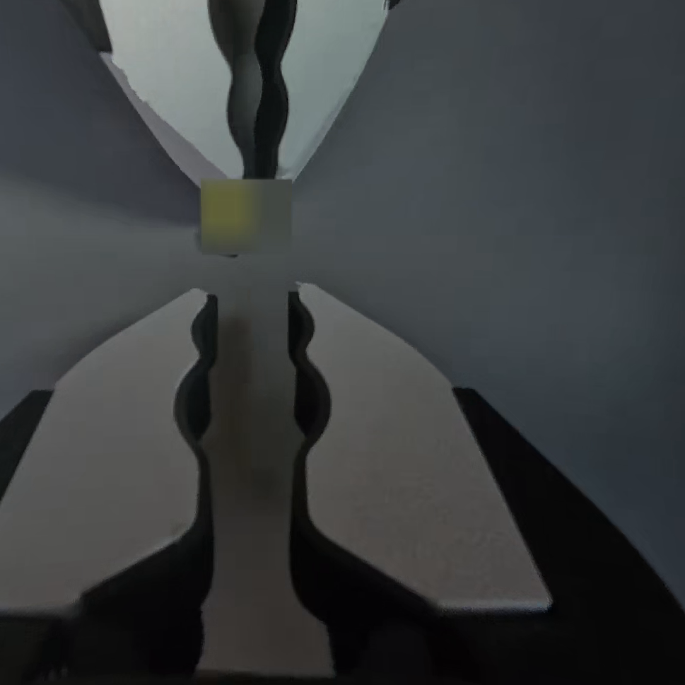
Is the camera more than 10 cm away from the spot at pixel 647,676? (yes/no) no
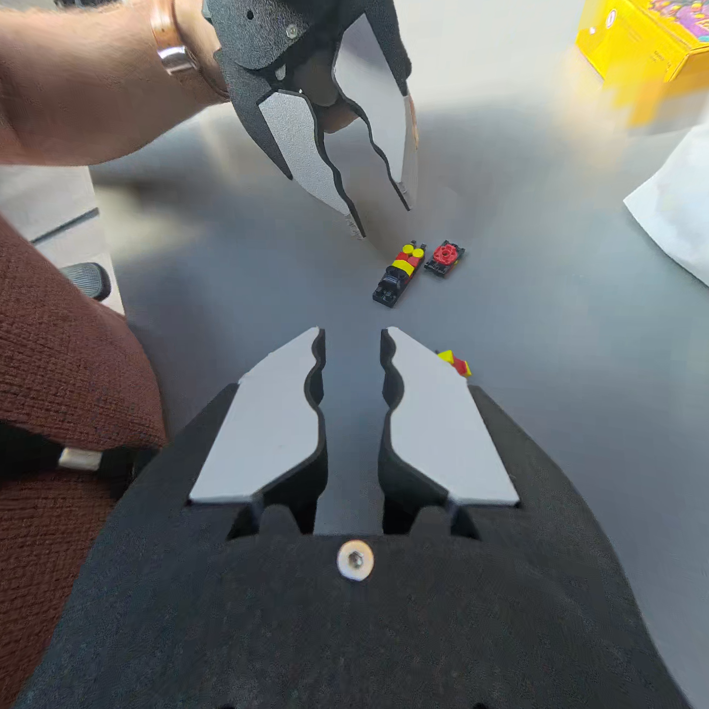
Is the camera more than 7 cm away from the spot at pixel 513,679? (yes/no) no
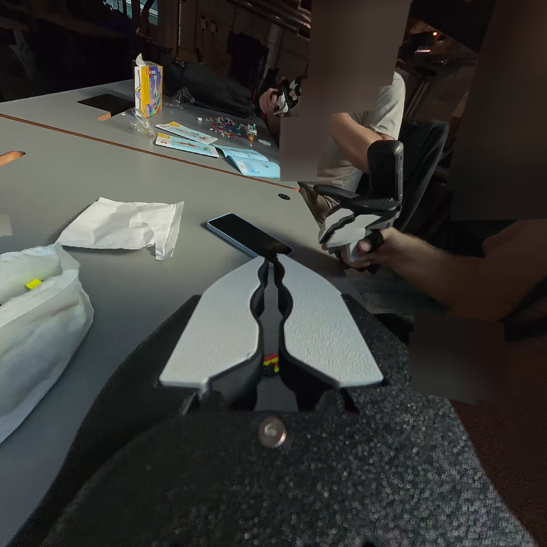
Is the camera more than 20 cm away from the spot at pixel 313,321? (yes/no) no
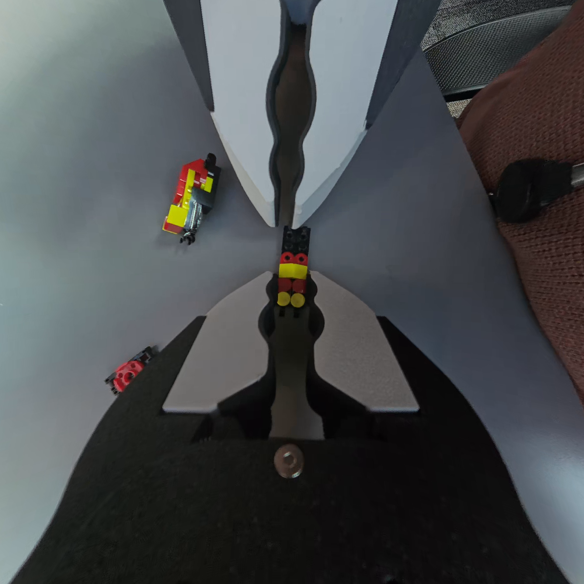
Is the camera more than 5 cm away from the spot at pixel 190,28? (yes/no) yes
